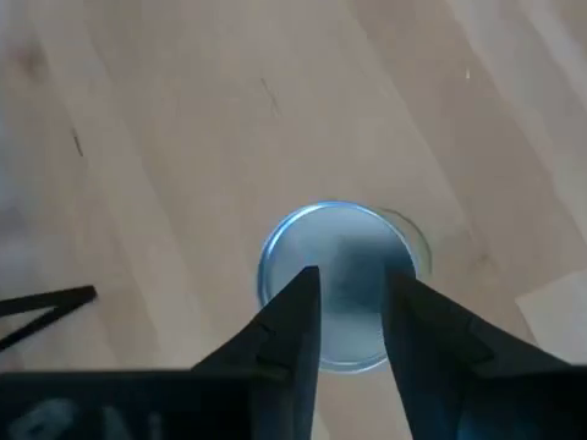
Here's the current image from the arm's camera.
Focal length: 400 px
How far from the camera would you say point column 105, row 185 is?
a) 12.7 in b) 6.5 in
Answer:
a
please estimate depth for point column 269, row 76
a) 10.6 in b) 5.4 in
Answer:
a
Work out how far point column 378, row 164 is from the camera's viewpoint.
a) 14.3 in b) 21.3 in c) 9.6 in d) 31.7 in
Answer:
c
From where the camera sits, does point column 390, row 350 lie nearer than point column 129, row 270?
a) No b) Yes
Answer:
b
